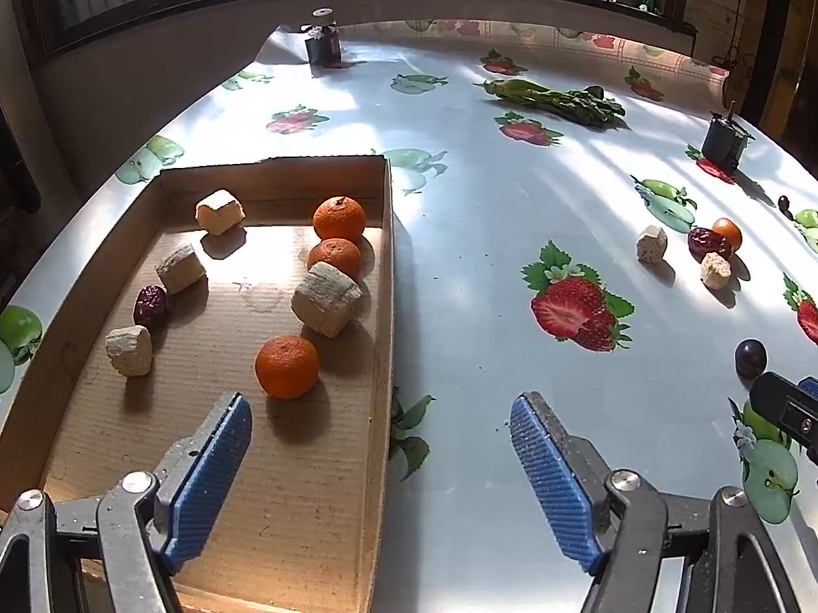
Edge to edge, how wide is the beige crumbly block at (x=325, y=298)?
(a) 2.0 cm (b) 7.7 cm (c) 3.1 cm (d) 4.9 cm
c
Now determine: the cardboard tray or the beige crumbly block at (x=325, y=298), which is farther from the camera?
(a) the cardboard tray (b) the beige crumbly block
b
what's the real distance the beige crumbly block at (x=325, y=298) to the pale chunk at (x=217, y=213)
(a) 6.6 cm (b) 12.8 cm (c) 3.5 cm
b
